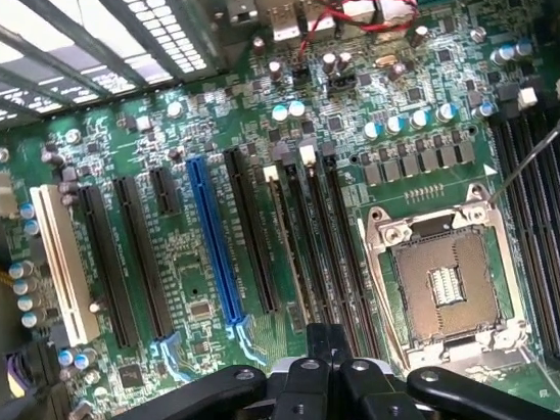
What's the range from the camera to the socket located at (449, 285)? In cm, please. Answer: Looks like 21.6 cm.
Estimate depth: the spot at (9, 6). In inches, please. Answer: Maybe 5.2 in.
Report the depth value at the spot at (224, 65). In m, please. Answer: 0.221 m, roughly.
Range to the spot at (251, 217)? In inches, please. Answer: I'd say 8.4 in.
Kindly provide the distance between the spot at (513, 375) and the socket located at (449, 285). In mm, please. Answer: About 62 mm.
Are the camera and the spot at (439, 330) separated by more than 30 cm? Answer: no
